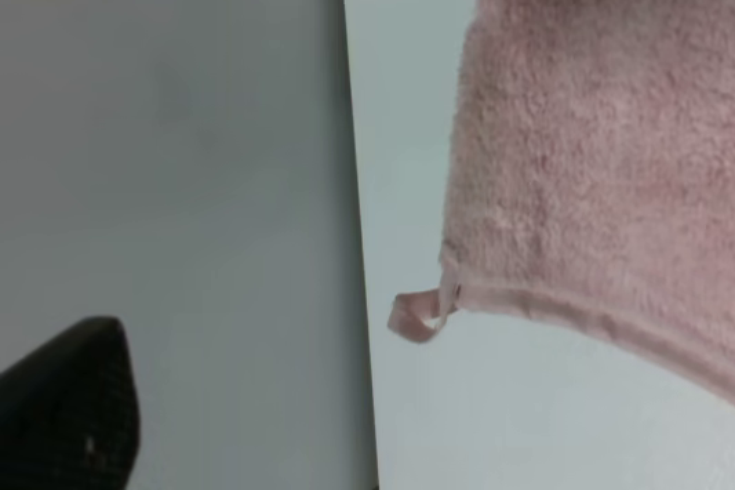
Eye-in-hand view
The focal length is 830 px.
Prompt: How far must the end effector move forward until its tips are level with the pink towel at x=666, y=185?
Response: 1.7 inches.

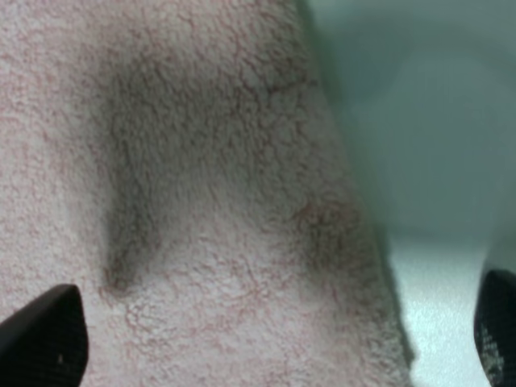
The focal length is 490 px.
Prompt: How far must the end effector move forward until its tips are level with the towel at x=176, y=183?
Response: 0.5 inches.

